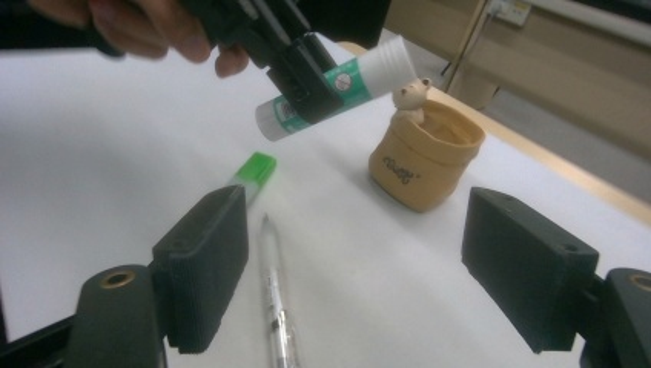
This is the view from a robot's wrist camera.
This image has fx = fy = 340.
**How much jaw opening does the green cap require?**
around 0.024 meters

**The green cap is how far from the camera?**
around 0.288 meters

